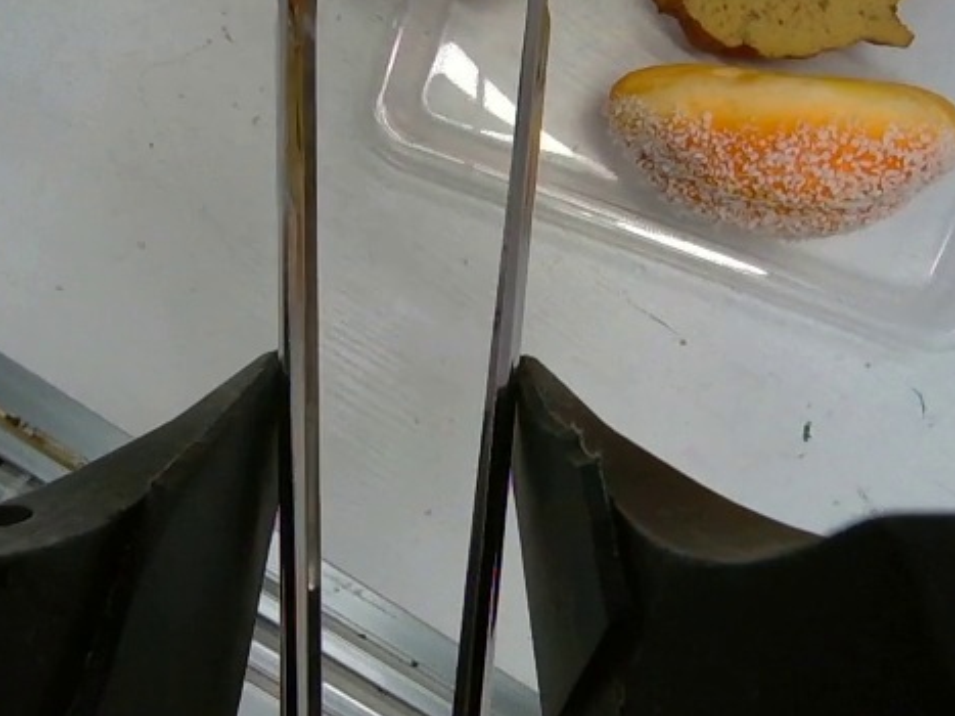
Question: Looking at the gripper camera image, is the orange pastry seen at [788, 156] narrower than 10 centimetres?
Answer: Yes

Question: To place the orange pastry at the horizontal centre of the image, should we move it left or right?
Answer: Left

